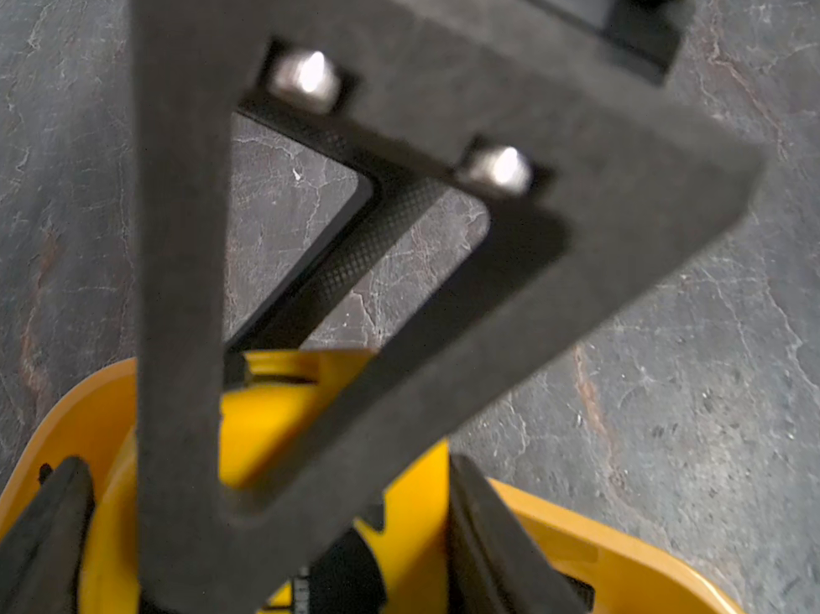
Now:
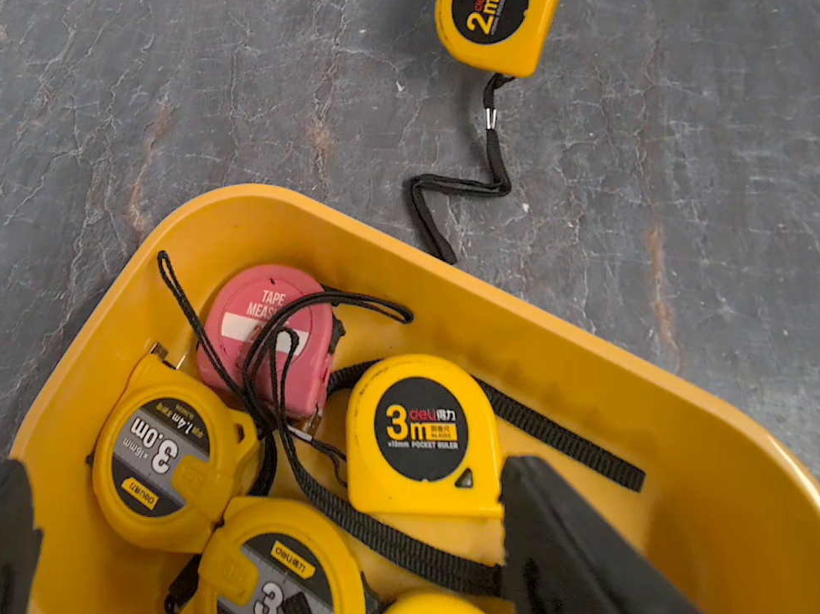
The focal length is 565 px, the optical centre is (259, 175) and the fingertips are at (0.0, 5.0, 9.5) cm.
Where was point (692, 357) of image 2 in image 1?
[622, 439]
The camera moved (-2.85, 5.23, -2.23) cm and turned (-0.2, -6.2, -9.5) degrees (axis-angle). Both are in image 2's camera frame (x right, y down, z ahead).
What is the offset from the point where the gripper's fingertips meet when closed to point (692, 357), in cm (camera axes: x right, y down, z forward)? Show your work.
In image 1: (622, 439)
Lens distortion: small
Without the rotation = (622, 439) rotated by (0.2, 6.2, 9.5) degrees = (660, 522)
Shift in y = 522 - 357 = 165 px
Pixels from centre = 522 - 175 = 347 px
Depth = (focal length * move down - pixels from centre * move ahead) / shift = (565 * 5.23 - 347 * (-2.23)) / 165 = (2954.95 - (-773.81)) / 165 = 3728.76 / 165 = 22.6 cm
Right of the camera ~ 17.4 cm
Down from the camera ~ 6.8 cm
Offset = (right, down, depth) - fingertips = (17.4, 6.8, 22.6) - (0.0, 5.0, 9.5) = (17.4, 1.8, 13.1) cm
Between the fingers? no
